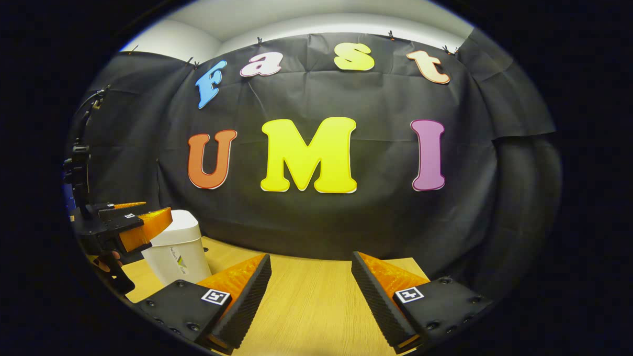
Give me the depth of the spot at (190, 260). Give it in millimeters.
322 millimeters
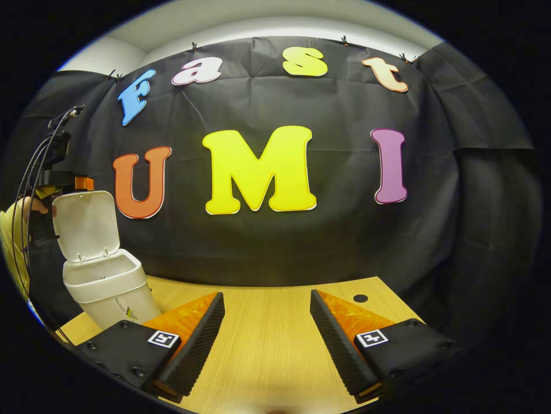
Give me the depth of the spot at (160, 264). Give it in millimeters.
634 millimeters
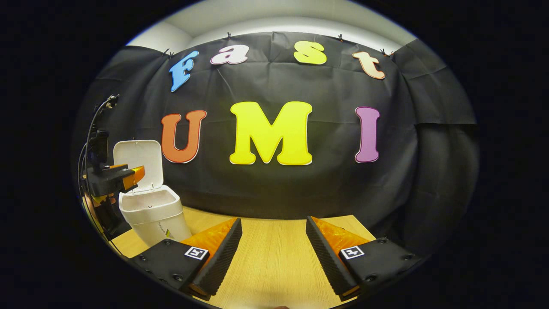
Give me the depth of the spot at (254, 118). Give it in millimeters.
586 millimeters
